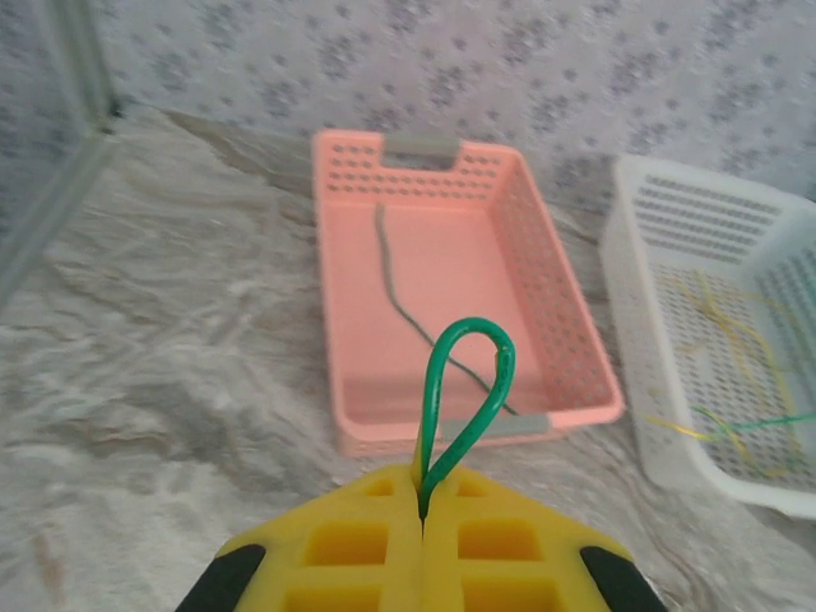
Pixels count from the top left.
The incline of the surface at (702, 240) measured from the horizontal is 77°.
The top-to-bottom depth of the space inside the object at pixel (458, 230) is 0.081 metres.
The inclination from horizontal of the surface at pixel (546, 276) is 86°.
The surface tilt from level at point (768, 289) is 75°.
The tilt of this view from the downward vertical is 37°.
